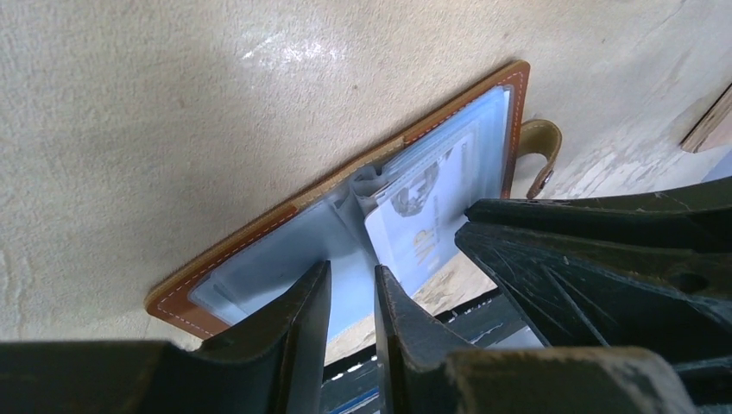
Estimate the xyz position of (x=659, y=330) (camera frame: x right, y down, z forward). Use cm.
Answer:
(10.4, 4.4, 13.3)

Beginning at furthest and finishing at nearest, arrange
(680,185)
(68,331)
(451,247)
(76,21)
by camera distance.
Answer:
(680,185)
(451,247)
(68,331)
(76,21)

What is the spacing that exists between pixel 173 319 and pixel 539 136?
177mm

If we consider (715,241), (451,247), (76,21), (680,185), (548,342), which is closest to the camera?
(76,21)

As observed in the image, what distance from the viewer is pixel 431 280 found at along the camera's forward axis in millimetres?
238

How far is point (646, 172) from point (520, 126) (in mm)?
262

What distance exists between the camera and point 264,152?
109mm

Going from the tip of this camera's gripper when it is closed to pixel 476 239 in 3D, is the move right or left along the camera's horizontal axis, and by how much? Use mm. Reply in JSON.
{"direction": "right", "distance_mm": 53}

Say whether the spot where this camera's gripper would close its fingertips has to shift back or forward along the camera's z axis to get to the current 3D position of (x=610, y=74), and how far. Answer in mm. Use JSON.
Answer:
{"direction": "forward", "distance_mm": 41}

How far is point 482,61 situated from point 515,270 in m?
0.085

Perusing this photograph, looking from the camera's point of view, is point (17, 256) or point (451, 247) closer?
point (17, 256)

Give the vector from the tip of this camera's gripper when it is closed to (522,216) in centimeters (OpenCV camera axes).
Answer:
(7.3, -2.1, 1.1)

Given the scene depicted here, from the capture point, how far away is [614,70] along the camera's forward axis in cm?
18.8

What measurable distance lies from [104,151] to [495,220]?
0.144 m

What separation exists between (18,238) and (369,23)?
102 mm

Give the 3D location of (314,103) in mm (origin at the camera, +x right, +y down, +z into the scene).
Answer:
(-17, -31, 107)

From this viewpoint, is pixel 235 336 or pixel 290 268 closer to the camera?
pixel 235 336

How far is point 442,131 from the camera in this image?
0.136m

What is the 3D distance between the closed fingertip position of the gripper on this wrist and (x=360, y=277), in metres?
0.026

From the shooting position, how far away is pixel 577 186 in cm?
27.1

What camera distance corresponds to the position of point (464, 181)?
0.161 metres

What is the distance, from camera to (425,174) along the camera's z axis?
5.49 inches

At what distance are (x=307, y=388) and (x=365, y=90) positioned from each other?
8.4 centimetres

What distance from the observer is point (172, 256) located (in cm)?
11.5

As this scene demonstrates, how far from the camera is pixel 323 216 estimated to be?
0.136m

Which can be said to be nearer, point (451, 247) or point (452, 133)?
point (452, 133)

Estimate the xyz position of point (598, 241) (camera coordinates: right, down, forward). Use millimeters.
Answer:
(84, 11, 137)
